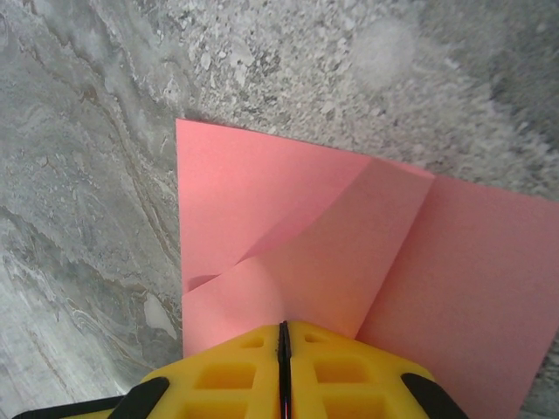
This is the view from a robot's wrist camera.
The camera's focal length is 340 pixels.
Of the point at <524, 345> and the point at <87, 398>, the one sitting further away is the point at <87, 398>.
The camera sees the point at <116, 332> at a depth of 17.1cm.
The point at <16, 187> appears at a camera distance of 21.1cm.
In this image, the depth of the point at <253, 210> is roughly 9.1cm.
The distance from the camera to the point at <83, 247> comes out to 17.0cm.
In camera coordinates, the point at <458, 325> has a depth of 6.6cm.
